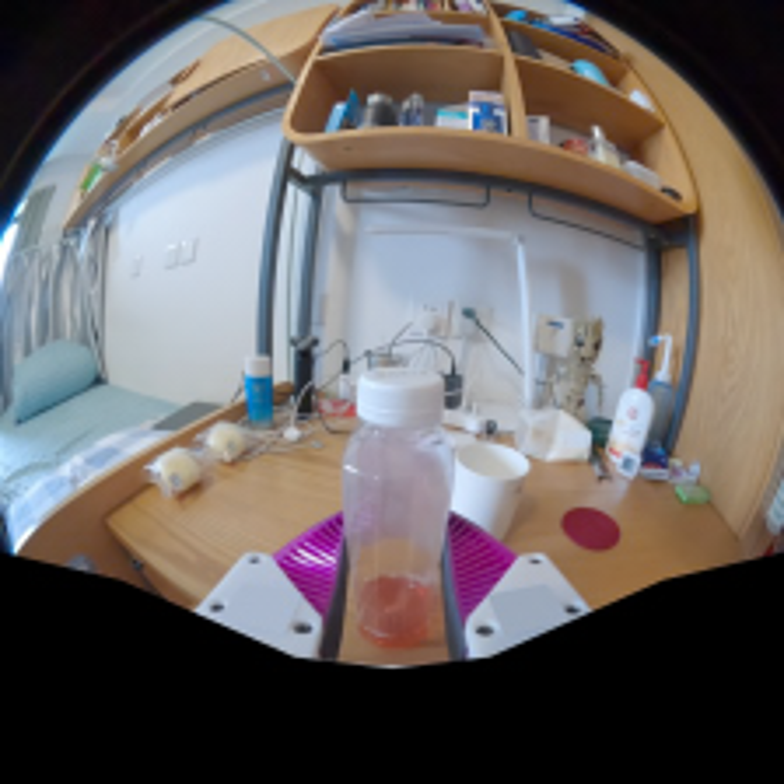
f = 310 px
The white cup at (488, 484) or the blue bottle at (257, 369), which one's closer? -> The white cup.
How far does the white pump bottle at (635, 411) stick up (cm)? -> 15.3 centimetres.
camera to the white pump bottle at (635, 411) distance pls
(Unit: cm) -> 40.4 centimetres.
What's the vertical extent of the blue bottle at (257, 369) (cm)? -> 11.6 centimetres.
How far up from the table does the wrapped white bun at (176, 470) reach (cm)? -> 4.1 centimetres.
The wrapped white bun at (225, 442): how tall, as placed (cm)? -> 4.2 centimetres.
